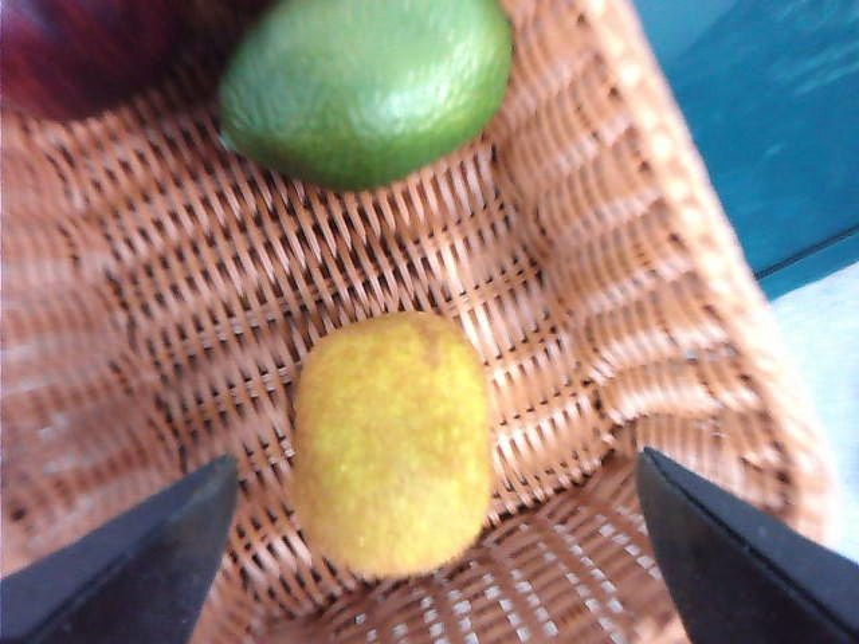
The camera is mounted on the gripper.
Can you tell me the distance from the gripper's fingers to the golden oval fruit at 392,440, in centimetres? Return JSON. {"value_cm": 2.9}
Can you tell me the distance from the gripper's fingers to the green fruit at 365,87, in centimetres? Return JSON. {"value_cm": 9.5}
